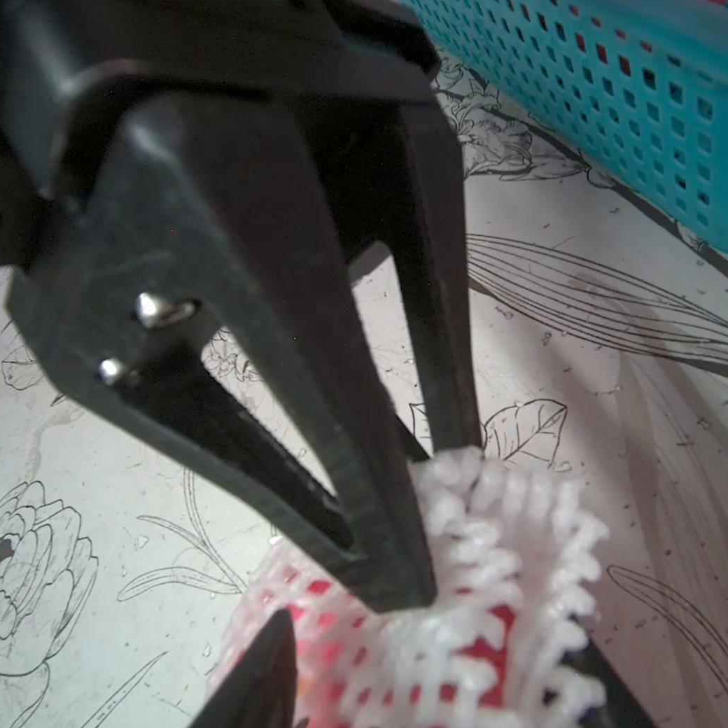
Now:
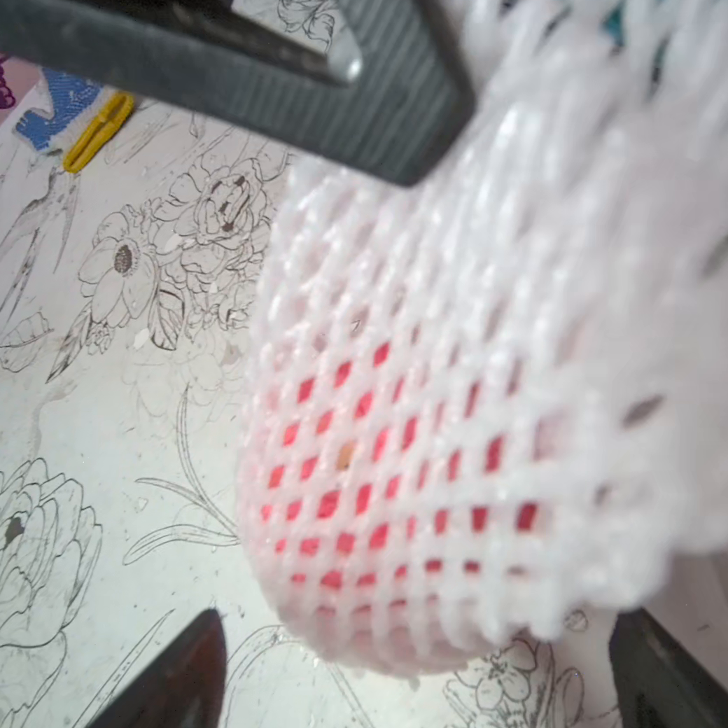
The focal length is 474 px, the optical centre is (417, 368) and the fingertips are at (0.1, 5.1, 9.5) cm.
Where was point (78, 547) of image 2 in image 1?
[70, 577]
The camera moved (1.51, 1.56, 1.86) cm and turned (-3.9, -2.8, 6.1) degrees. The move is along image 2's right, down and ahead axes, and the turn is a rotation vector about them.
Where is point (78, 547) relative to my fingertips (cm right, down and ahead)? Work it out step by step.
Match in image 1: (70, 577)
Lens distortion: small
Without the rotation = (70, 577) rotated by (3.9, 2.8, -6.1) degrees = (134, 566)
Disparity in x = 134 - 78 = 56 px
Pixels from centre = 134 - 417 = -283 px
Depth = (focal length * move right - pixels from centre * move ahead) / disparity = (474 * 1.51 - (-283) * 1.86) / 56 = (715.74 - (-526.38)) / 56 = 1242.12 / 56 = 22.2 cm
Right of the camera ~ -16.0 cm
Down from the camera ~ 7.8 cm
From the fingertips = (right, down, depth) - fingertips = (-16.0, 7.8, 22.2) - (0.1, 5.1, 9.5) = (-16.1, 2.7, 12.7) cm
If I closed now, would that point be between the fingertips? no
